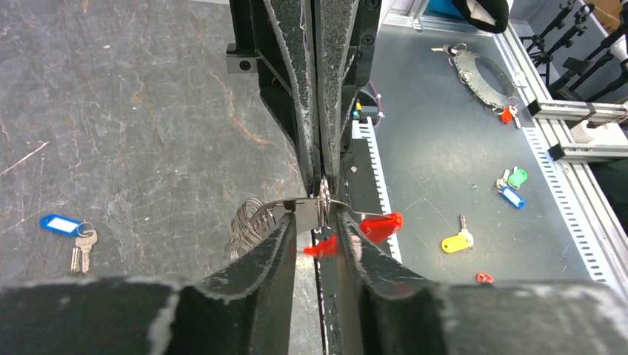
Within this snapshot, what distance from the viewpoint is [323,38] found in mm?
116

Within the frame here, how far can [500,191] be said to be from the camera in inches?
22.45

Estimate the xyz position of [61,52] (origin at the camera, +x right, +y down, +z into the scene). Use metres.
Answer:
(-0.424, -0.208, 0.522)

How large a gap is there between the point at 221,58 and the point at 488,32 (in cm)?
60.5

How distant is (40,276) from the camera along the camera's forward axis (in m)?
0.375

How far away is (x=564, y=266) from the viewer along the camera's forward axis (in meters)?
0.529

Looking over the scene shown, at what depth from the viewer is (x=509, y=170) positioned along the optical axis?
60.1 cm

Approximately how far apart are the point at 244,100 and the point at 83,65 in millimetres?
265

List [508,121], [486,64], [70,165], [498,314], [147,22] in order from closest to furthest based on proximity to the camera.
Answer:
[498,314], [70,165], [147,22], [508,121], [486,64]

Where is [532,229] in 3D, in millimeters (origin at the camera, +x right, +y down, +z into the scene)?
(368, 89, 549)

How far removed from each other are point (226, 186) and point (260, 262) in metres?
0.403

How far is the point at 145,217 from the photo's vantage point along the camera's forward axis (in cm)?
43.0

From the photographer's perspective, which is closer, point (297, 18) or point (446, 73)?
point (297, 18)

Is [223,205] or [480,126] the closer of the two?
[223,205]

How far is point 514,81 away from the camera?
2.403ft

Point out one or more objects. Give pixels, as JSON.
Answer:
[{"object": "keyring", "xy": [323, 202]}]

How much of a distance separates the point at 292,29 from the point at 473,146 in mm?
583

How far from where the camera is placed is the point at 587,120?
67.8cm
